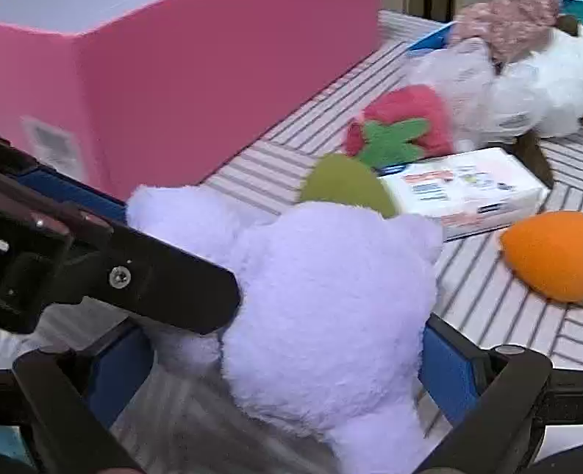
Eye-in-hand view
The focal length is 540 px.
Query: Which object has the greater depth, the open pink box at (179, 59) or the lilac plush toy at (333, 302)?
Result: The open pink box is the more distant one.
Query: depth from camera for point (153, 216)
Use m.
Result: It's 0.156 m away.
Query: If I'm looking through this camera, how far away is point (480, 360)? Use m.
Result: I'd say 0.107 m.
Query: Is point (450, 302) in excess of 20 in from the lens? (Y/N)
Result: N
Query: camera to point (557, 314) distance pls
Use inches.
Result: I'd say 8.8 in.
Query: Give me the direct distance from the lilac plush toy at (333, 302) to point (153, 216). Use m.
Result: Roughly 0.060 m.
